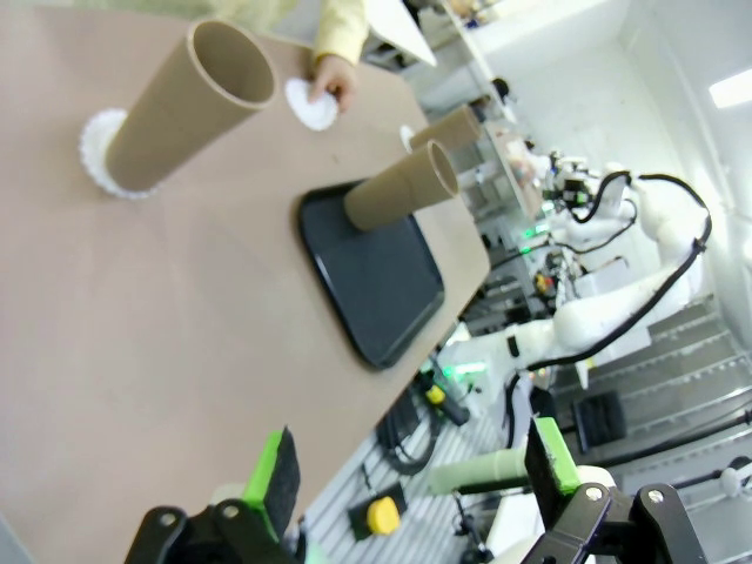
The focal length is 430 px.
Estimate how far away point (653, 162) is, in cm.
405.3
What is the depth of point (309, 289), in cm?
51.3
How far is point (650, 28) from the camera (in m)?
3.23
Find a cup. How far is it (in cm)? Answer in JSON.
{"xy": [421, 181], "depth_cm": 55.3}
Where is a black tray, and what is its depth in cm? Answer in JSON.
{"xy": [380, 276], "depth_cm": 65.8}
